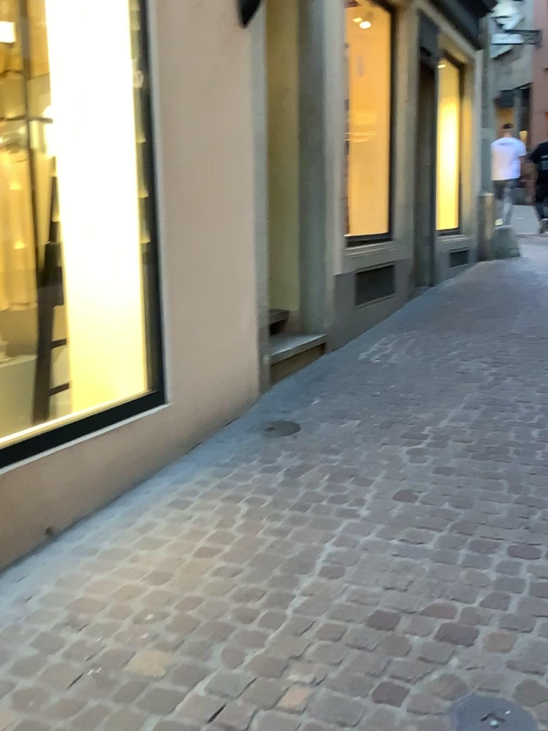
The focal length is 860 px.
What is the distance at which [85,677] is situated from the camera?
2204 mm

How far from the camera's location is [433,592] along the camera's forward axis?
2571 millimetres

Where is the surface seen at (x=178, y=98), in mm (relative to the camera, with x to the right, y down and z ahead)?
(-436, -1222, 3922)

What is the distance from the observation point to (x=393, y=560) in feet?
9.18

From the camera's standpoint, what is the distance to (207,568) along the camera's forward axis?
111 inches

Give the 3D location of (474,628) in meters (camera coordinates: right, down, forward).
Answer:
(0.55, 0.72, 2.36)

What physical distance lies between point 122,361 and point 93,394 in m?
0.21

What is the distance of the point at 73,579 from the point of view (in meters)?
2.74

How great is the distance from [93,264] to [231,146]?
1.03m

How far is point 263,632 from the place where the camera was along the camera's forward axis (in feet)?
7.86

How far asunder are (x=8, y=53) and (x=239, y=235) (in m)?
1.43

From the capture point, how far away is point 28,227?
430 centimetres

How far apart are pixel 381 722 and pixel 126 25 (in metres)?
2.80

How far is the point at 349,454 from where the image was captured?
3.89 m

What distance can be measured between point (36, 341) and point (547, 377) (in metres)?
2.84

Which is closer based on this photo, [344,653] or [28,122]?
[344,653]

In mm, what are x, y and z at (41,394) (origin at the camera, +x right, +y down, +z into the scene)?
(-1048, 126, 3942)

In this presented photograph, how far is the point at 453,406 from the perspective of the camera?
4.52 metres

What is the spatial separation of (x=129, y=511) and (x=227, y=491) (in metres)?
0.41
